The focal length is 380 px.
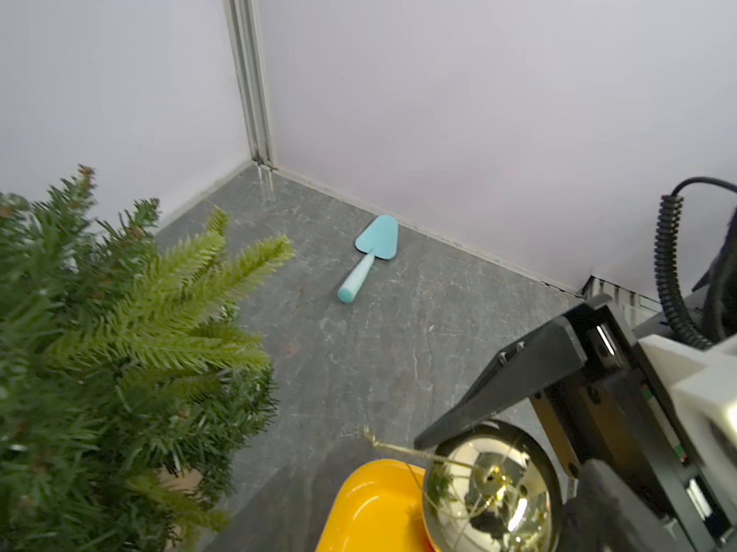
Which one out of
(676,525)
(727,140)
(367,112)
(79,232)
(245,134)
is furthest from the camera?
(245,134)

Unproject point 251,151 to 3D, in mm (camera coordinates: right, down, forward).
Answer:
(-234, -244, 856)

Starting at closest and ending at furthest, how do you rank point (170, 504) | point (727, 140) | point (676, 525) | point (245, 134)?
point (676, 525), point (170, 504), point (727, 140), point (245, 134)

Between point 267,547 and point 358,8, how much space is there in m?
0.673

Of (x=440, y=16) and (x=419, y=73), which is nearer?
(x=440, y=16)

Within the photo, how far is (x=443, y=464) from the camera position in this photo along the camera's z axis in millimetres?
152

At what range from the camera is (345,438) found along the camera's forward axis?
0.492 meters

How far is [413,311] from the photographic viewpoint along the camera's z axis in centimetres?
61.9

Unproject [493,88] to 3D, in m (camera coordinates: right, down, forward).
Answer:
(0.193, -0.270, 0.559)

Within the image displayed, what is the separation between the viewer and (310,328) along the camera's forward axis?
0.593m

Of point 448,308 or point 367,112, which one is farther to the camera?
point 367,112

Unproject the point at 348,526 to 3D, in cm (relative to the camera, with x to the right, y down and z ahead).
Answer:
(-1.7, 25.0, 42.5)

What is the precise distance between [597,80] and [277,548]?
60.7 cm

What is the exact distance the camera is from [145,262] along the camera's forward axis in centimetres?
26.1

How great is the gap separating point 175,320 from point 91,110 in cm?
46.0

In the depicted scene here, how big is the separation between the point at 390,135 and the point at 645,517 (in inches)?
27.06

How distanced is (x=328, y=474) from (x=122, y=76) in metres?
0.567

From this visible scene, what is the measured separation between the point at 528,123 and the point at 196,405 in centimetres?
54.8

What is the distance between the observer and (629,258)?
24.13 inches

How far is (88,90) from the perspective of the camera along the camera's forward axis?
56.3 cm

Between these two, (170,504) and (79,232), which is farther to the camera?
(79,232)

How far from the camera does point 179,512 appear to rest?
9.49 inches

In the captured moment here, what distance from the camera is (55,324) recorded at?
0.821 feet
